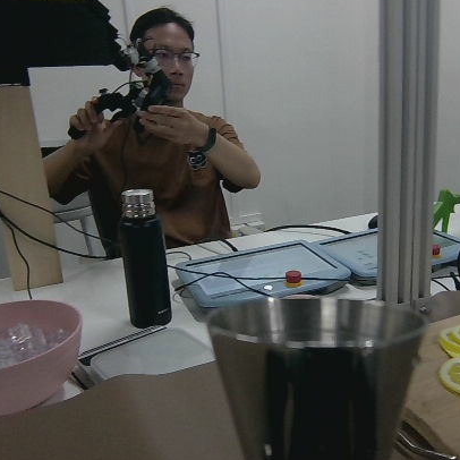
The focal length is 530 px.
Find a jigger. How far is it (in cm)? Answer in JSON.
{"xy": [331, 397], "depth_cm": 21.6}
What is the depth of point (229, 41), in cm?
249.2
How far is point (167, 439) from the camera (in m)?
0.453
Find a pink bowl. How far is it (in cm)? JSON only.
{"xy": [1, 391], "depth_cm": 59.7}
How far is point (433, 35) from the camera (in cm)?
57.1
